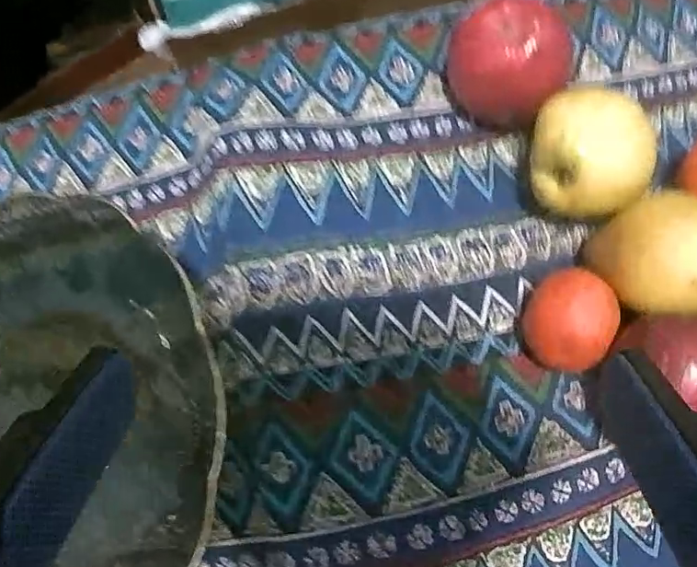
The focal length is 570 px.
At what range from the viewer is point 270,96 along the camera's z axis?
0.30 m

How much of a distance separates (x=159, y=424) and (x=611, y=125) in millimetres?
264

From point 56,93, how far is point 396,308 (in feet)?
2.12

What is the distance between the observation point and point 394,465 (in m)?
0.24

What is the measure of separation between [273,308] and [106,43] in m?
0.61

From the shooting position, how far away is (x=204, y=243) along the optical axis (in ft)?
0.95

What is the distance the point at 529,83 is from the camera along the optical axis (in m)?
0.27

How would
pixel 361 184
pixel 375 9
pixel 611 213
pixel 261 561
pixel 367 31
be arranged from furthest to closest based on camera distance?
pixel 375 9 > pixel 367 31 > pixel 361 184 > pixel 611 213 > pixel 261 561

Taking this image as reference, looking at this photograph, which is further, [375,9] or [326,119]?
[375,9]

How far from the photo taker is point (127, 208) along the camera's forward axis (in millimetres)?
316

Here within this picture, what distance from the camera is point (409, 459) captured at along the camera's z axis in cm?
23.8

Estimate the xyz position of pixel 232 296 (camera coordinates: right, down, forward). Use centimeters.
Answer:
(-5.4, 0.7, 26.0)

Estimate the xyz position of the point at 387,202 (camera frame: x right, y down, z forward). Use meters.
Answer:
(0.020, -0.042, 0.291)

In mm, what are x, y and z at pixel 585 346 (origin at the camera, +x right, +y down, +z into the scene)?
(102, 30, 229)

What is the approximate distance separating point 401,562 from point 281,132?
0.730ft

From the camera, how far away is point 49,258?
28.4 cm

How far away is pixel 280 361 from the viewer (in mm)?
251

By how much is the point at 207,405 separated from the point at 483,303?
140 mm

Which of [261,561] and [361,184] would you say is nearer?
[261,561]

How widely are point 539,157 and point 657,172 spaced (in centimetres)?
10.3

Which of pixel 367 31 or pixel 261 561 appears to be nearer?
pixel 261 561

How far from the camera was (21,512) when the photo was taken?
70 millimetres

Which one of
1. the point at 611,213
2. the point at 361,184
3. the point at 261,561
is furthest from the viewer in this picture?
the point at 361,184
